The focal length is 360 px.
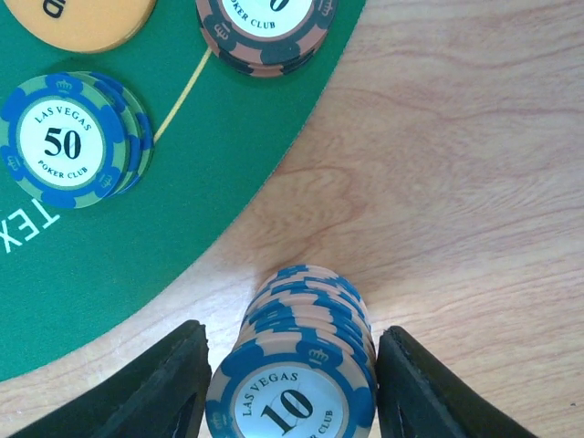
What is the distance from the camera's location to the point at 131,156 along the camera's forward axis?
0.361ft

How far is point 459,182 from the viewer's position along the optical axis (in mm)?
117

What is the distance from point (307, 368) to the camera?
0.078m

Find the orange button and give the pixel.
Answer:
(78, 18)

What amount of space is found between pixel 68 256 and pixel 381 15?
13.1 centimetres

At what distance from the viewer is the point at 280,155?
11.6 centimetres

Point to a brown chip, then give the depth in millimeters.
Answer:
[265, 27], 98 millimeters

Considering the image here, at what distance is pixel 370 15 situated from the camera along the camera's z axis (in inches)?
4.22

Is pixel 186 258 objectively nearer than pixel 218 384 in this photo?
No

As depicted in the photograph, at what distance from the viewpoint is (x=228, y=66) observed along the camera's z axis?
0.360 ft

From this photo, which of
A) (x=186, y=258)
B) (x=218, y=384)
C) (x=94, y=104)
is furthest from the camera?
(x=186, y=258)

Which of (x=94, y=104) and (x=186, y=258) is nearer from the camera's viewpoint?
(x=94, y=104)

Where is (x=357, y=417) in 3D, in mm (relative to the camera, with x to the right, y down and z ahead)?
(15, 45, 80)

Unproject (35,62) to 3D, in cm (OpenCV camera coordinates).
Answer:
(-8.1, -4.9, 11.1)

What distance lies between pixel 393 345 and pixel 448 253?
5.5 cm

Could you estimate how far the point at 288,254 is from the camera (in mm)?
125

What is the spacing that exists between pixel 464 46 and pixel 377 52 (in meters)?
0.026

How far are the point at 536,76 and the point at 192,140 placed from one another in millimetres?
109

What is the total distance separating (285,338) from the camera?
7.8 cm
